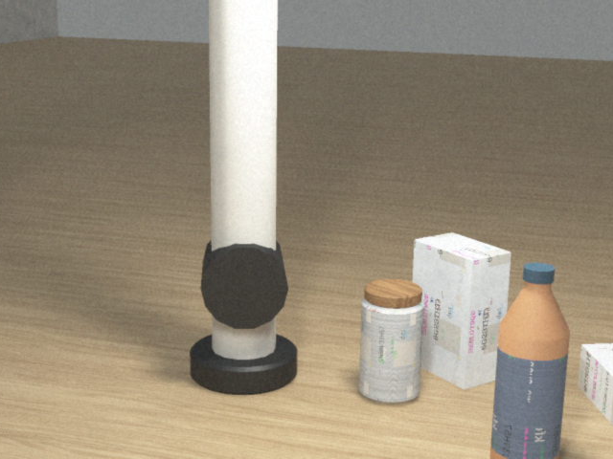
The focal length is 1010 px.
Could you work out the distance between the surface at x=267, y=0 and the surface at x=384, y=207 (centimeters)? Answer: 103.2 cm
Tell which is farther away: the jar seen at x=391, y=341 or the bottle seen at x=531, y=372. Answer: the jar
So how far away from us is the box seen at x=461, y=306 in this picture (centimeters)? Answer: 119.1 cm
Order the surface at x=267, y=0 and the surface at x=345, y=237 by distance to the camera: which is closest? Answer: the surface at x=267, y=0
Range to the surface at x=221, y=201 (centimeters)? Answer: 115.6 cm
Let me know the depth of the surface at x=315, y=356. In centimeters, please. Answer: 130.2 cm
